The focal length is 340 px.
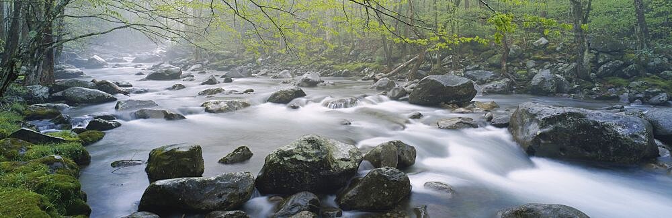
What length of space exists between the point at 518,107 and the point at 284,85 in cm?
1546

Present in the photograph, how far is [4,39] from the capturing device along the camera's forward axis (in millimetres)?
16203

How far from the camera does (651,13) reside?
1659cm

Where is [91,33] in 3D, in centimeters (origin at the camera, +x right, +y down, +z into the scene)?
(-275, -84, 384)

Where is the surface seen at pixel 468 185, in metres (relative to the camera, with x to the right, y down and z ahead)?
(2.52, 1.46, 6.53)

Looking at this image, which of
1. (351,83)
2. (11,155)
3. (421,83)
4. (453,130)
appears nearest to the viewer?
(11,155)

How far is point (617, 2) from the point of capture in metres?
17.7

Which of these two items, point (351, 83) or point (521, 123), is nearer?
point (521, 123)

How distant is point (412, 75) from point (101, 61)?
140 ft

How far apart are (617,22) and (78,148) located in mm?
23066

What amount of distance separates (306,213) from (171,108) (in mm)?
11187

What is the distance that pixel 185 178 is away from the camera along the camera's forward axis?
5.03m

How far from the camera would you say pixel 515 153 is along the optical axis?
8297 millimetres

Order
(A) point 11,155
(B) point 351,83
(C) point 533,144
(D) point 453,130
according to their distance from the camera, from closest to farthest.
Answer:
(A) point 11,155, (C) point 533,144, (D) point 453,130, (B) point 351,83

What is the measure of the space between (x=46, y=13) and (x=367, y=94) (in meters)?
13.7

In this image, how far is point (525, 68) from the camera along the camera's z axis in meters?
18.6

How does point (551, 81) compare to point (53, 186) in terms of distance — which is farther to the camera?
point (551, 81)

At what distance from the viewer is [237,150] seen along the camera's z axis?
7.63 metres

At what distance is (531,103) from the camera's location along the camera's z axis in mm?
8688

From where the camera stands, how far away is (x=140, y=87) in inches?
836

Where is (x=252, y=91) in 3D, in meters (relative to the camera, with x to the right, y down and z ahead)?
(-4.52, -0.93, 18.47)

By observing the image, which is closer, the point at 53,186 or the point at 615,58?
the point at 53,186

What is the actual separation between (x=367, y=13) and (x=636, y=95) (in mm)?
16029
